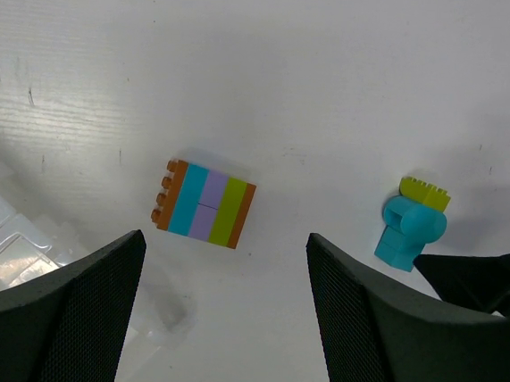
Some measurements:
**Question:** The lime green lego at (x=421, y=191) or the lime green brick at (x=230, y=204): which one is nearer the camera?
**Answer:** The lime green brick

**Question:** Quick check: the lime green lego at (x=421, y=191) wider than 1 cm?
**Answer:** Yep

